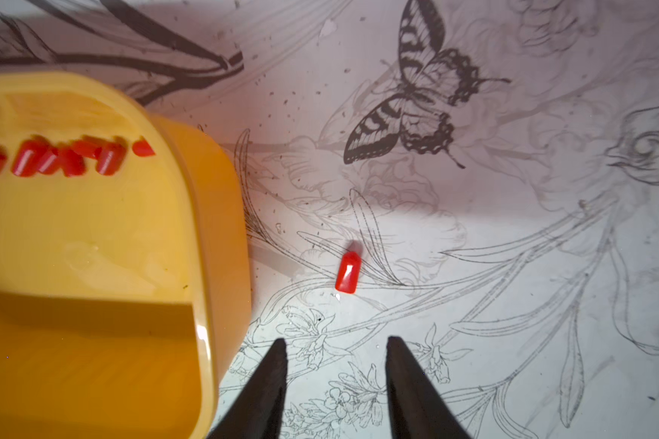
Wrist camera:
The arm's lateral step to align the jaws with the shallow yellow plastic storage box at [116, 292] is 16 centimetres left.
